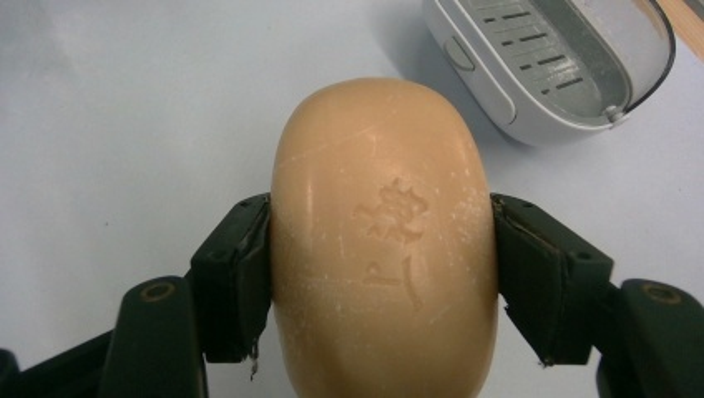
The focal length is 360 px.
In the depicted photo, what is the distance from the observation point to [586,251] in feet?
0.227

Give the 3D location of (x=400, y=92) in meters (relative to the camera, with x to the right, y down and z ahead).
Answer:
(0.012, -0.027, 0.089)

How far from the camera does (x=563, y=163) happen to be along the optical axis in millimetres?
210

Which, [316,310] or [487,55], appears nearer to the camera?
[316,310]

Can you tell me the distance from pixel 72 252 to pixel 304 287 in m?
0.158

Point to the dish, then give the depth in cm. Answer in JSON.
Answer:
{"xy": [555, 63], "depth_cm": 19.3}

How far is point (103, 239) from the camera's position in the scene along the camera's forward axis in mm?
176

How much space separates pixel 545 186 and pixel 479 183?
145 millimetres

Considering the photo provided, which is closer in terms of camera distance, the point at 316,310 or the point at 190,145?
the point at 316,310

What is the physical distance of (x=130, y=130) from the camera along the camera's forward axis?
193 millimetres

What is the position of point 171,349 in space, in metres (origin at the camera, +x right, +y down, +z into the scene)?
(-0.026, 0.022, 0.052)

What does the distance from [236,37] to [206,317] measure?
19.4cm

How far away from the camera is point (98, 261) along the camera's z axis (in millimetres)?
173

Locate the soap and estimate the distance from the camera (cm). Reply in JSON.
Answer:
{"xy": [386, 241], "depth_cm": 7.4}

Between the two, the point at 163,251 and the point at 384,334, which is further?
the point at 163,251

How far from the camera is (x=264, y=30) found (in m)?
0.219

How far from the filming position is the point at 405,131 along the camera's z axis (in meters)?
0.082

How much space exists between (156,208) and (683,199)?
295mm

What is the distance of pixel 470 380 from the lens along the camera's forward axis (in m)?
0.077
